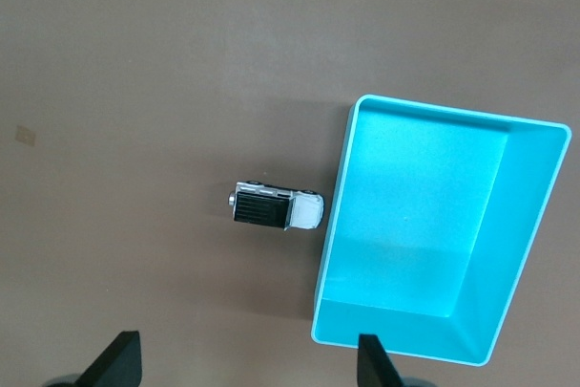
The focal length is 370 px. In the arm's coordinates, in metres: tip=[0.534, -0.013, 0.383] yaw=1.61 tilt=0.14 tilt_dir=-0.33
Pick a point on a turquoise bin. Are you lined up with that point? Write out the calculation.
Turquoise bin: at (443, 192)
Going straight down, the gripper lands at: (279, 189)
Gap right in the image ≈ 0.233 m
Gap up in the image ≈ -0.011 m
Image right, in the arm's axes = (cos(yaw), sin(yaw)) = (cos(1.61), sin(1.61)) = (-0.039, 0.999)
Image up, in the arm's axes = (-sin(yaw), cos(yaw)) = (-0.999, -0.039)
Move = gap right × image right + gap up × image up = 0.233 × (-0.039, 0.999) + (-0.011) × (-0.999, -0.039) = (0.002, 0.233) m
Goal = tip + move = (0.534, -0.013) + (0.002, 0.233) = (0.536, 0.220) m
Distance to move = √(0.002² + 0.233²) = 0.233 m
Lined up (within 0.02 m)? 0.233 ≥ 0.02, so no
